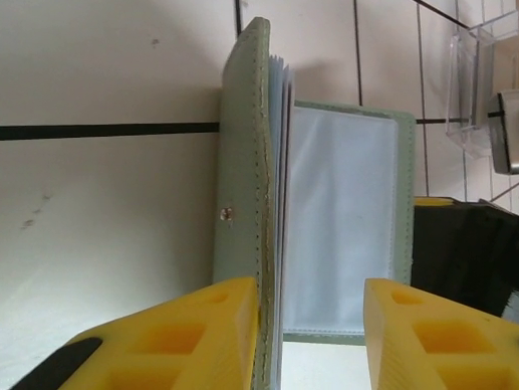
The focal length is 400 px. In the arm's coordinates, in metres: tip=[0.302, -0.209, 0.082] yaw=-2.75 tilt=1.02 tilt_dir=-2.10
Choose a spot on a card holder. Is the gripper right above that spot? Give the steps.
Card holder: pixel (368, 228)
Where the gripper would land: (145, 259)
Offset right in the picture ≈ 0.074 m
Offset up in the picture ≈ 0.007 m
Picture right, in the arm's axes = (cos(yaw), sin(yaw)) = (cos(-2.75), sin(-2.75)) = (-0.924, -0.382)
Picture up, in the arm's axes = (-sin(yaw), cos(yaw)) = (0.382, -0.924)
Move = offset right × picture right + offset up × picture up = 0.074 × (-0.924, -0.382) + 0.007 × (0.382, -0.924) = (-0.066, -0.035) m
New position = tip + move = (0.302, -0.209) + (-0.066, -0.035) = (0.236, -0.244) m
Length of the move = √((-0.066)² + (-0.035)²) = 0.075 m
Lined up (within 0.02 m)? 0.075 ≥ 0.02, so no
